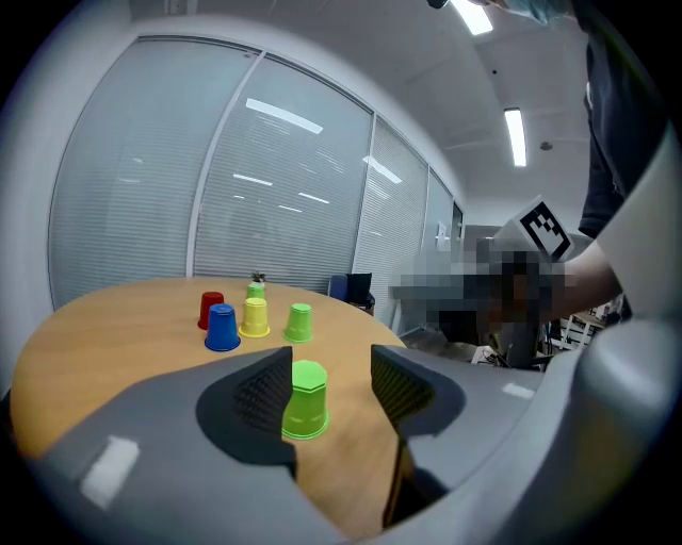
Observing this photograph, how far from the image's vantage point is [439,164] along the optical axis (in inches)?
79.48

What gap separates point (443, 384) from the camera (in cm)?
4.9

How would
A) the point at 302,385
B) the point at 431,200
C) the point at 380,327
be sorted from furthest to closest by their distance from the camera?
the point at 431,200 > the point at 380,327 > the point at 302,385

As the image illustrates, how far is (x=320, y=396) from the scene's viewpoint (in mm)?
140

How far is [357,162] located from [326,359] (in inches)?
53.88

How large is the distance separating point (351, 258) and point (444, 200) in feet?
7.175

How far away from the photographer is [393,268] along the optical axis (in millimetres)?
1632

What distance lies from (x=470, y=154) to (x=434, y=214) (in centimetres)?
196.2

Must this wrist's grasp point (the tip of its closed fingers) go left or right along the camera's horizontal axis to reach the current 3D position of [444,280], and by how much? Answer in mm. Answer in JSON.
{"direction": "right", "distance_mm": 81}

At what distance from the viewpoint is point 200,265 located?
0.697 m

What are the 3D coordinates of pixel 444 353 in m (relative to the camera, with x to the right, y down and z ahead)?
(1.339, 1.037, 1.656)

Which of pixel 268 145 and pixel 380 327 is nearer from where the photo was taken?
pixel 380 327

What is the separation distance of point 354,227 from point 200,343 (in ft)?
3.870

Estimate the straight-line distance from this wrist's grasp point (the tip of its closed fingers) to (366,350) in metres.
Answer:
0.282

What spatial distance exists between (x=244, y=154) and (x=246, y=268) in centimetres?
65.5

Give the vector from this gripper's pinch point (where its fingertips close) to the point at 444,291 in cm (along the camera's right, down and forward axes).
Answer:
(8.1, -3.7, 0.9)

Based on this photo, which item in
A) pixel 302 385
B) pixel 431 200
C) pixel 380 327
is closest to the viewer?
pixel 302 385

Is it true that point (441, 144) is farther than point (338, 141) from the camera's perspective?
Yes

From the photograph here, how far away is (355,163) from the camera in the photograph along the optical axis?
1.138 m

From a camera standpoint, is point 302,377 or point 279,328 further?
point 279,328

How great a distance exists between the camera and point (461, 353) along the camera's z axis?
164.8 cm

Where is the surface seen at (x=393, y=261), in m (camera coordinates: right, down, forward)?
(0.583, -0.101, 1.610)

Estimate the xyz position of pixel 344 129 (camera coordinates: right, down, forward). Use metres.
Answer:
(0.058, -1.121, 1.025)

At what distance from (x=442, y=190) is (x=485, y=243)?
281.9cm

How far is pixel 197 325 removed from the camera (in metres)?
0.296

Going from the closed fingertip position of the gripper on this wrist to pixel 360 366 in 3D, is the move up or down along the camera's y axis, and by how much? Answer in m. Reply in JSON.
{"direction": "down", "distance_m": 0.136}

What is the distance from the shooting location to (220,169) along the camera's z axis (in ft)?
2.164
